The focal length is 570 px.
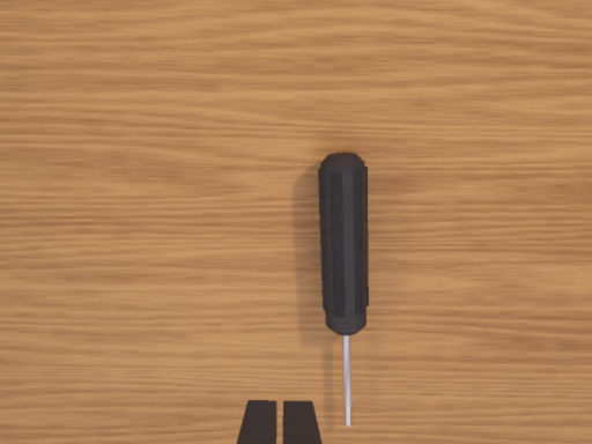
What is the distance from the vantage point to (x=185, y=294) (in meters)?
0.230

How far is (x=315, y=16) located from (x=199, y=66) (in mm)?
45

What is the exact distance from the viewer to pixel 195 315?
23.3 cm

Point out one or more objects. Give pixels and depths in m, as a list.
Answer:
- screwdriver (343,252): 0.208 m

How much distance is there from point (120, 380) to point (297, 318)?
3.19 inches

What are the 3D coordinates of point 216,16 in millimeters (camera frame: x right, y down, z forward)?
(-28, -73, 201)

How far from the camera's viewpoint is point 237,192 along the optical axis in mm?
219

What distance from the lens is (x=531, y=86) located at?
0.208m

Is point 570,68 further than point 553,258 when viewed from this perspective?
No

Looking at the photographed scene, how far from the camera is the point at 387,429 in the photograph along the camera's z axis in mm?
249

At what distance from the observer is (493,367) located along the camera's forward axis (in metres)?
0.241

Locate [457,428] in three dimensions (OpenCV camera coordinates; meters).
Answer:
(0.071, 0.091, 0.250)

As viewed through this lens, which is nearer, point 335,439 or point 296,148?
point 296,148

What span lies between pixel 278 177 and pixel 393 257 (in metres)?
0.056

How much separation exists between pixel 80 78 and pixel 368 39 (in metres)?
0.105

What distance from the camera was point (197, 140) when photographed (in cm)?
21.3

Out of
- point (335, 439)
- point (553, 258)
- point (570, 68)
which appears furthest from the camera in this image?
point (335, 439)

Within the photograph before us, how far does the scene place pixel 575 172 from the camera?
0.218 metres
